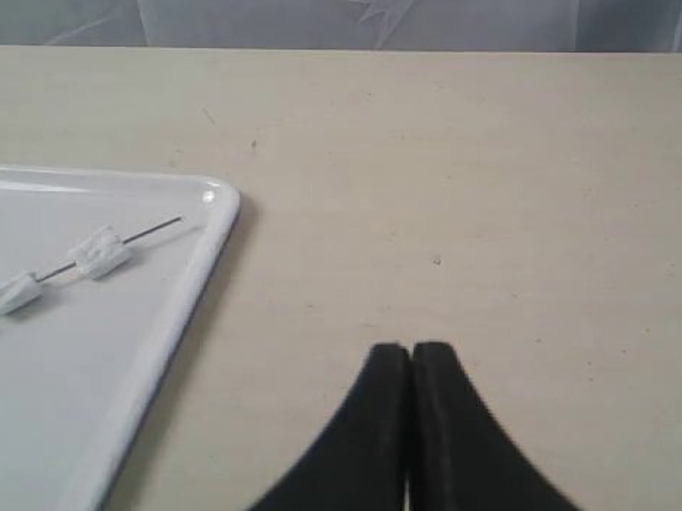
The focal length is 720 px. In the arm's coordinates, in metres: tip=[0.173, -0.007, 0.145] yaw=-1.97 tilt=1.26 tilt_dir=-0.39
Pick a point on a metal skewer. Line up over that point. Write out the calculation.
Metal skewer: at (59, 270)
Going straight down, the gripper lands: below the picture
Gap right in the picture ≈ -0.190 m
Gap up in the picture ≈ 0.214 m
Picture right, in the arm's axes = (cos(yaw), sin(yaw)) = (cos(-1.97), sin(-1.97)) = (-0.389, -0.921)
Picture up, in the arm's axes = (-sin(yaw), cos(yaw)) = (0.921, -0.389)
Move = gap right × picture right + gap up × picture up = -0.190 × (-0.389, -0.921) + 0.214 × (0.921, -0.389) = (0.271, 0.092) m
Goal = tip + move = (0.173, -0.007) + (0.271, 0.092) = (0.444, 0.085) m
Distance to move = √(0.271² + 0.092²) = 0.286 m
Lined up before moving (within 0.02 m)? 0.286 ≥ 0.02, so no
